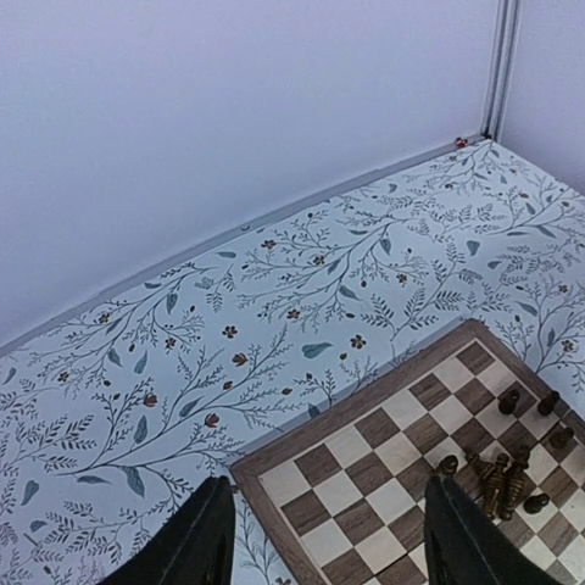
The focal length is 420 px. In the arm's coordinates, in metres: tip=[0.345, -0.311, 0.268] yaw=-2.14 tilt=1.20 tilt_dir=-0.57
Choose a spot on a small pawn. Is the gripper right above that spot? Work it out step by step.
Small pawn: pixel (508, 399)
Spot straight below the gripper: (335, 568)
Gap right in the picture ≈ 0.155 m
Gap up in the picture ≈ 0.130 m
Picture right, in the arm's axes = (cos(yaw), sin(yaw)) = (cos(-2.14), sin(-2.14)) = (-0.539, -0.842)
Picture up, in the arm's axes = (-sin(yaw), cos(yaw)) = (0.842, -0.539)
Move = gap right × picture right + gap up × picture up = 0.155 × (-0.539, -0.842) + 0.130 × (0.842, -0.539) = (0.026, -0.201) m
New position = tip + move = (0.345, -0.311) + (0.026, -0.201) = (0.371, -0.512) m
Length of the move = √(0.026² + (-0.201)²) = 0.203 m
Lined up (within 0.02 m)? 0.203 ≥ 0.02, so no
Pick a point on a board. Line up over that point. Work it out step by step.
Board: pixel (333, 490)
Spot straight below the gripper: (335, 568)
Gap right in the picture ≈ -0.002 m
Gap up in the picture ≈ 0.065 m
Picture right, in the arm's axes = (cos(yaw), sin(yaw)) = (cos(-2.14), sin(-2.14)) = (-0.539, -0.842)
Picture up, in the arm's axes = (-sin(yaw), cos(yaw)) = (0.842, -0.539)
Move = gap right × picture right + gap up × picture up = -0.002 × (-0.539, -0.842) + 0.065 × (0.842, -0.539) = (0.056, -0.033) m
New position = tip + move = (0.345, -0.311) + (0.056, -0.033) = (0.401, -0.344) m
Length of the move = √(0.056² + (-0.033)²) = 0.065 m
Lined up already (within 0.02 m)? 0.065 ≥ 0.02, so no
